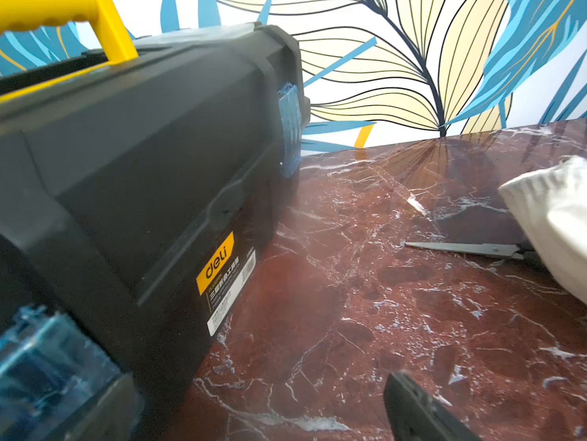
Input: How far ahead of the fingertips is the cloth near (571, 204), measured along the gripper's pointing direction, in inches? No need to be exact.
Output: 3
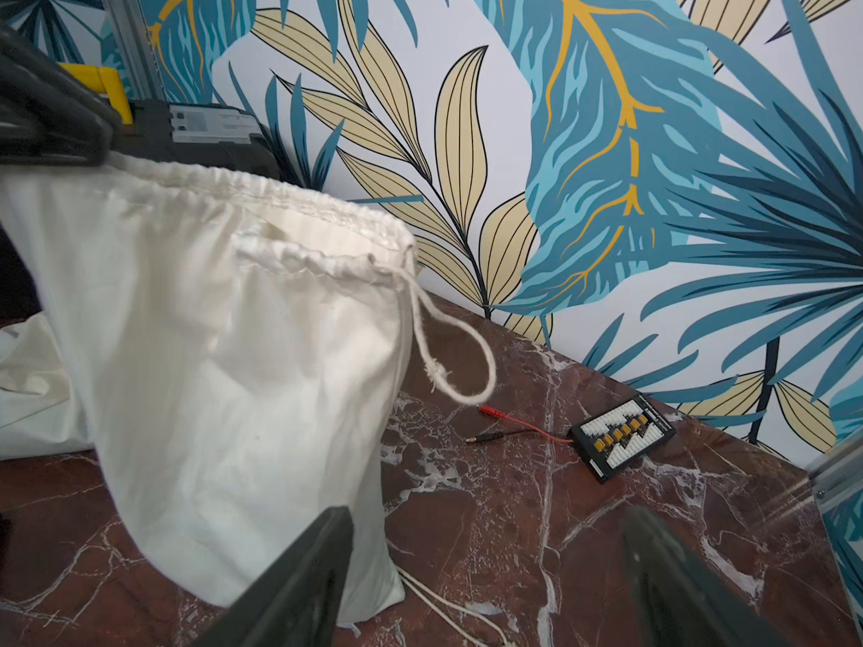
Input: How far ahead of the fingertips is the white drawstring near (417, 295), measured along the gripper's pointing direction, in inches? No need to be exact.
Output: 3
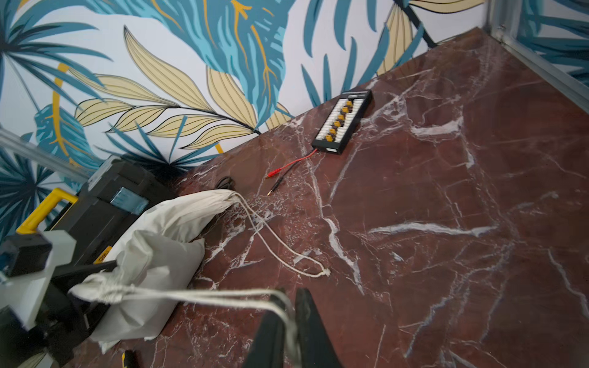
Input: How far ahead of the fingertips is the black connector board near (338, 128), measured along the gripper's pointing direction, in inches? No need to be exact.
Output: 14
